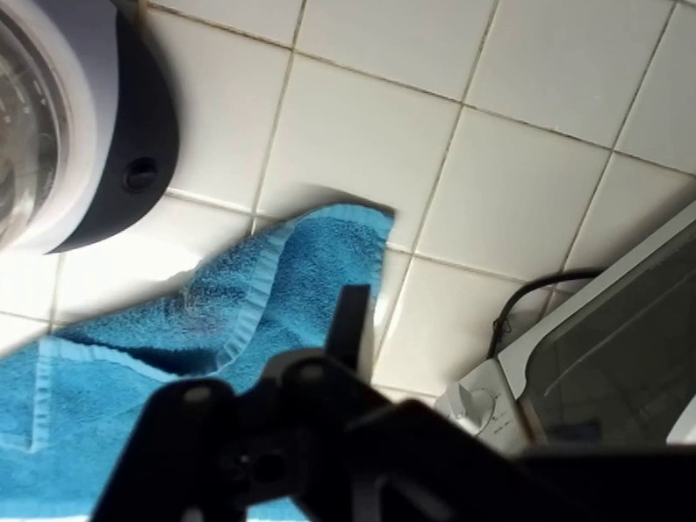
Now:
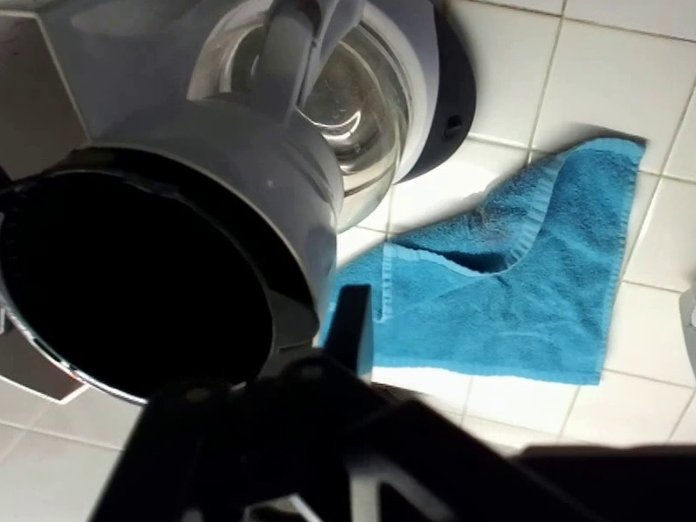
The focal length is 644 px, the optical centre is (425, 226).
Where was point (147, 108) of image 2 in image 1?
out of view
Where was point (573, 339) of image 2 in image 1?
hidden
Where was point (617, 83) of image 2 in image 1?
[360, 139]
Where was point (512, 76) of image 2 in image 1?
[229, 118]
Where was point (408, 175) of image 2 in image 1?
[73, 238]
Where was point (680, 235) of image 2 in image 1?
[434, 328]
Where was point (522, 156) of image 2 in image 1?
[244, 223]
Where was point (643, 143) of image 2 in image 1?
[391, 214]
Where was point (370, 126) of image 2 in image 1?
[4, 162]
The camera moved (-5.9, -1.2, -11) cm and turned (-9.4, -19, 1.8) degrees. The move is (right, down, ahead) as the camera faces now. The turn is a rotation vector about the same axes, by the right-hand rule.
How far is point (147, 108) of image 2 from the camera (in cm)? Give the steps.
Match in image 1: out of view, so can't triangulate
Depth ≈ 28.1 cm
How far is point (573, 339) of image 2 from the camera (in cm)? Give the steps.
Match in image 1: hidden, so can't triangulate
Depth ≈ 64.4 cm
